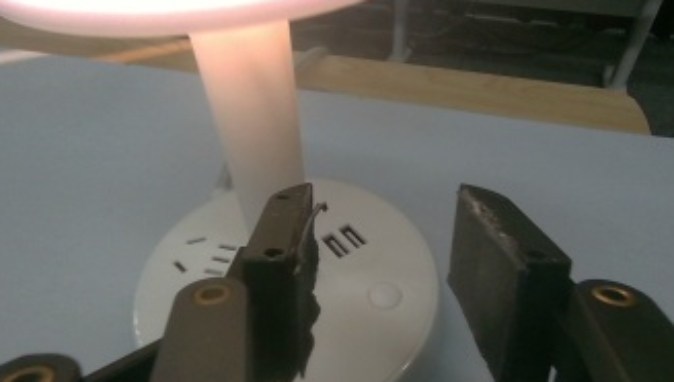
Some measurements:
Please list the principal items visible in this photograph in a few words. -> Lamp, gripper jaws, table surface, furniture legs
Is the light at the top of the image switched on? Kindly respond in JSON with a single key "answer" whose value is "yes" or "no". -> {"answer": "yes"}
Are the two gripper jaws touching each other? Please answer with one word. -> No
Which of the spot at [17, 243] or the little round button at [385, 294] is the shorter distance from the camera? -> the little round button at [385, 294]
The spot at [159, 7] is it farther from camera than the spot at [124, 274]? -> nope
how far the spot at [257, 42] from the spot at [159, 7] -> 37 millimetres
